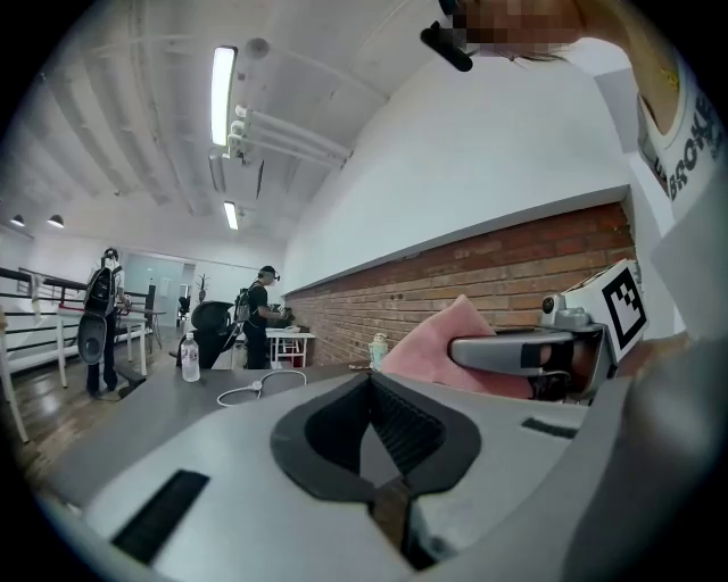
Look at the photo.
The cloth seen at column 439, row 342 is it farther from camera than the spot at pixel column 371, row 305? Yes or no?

no

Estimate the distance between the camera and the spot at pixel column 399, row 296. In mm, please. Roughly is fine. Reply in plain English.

The spot at pixel column 399, row 296 is at a depth of 1053 millimeters.

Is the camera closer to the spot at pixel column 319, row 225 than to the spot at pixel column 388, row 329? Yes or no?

no

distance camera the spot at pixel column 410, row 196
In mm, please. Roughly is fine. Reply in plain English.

From the viewpoint of this photo, the spot at pixel column 410, row 196 is 868 millimeters away.

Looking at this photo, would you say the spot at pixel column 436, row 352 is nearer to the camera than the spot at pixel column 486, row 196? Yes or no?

yes

